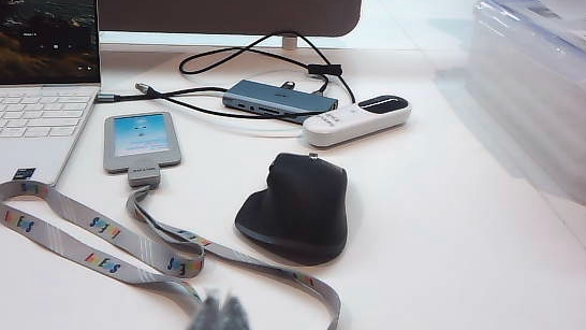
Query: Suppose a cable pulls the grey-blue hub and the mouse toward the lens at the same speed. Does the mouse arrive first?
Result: Yes
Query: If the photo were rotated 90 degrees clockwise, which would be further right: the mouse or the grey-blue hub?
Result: The grey-blue hub
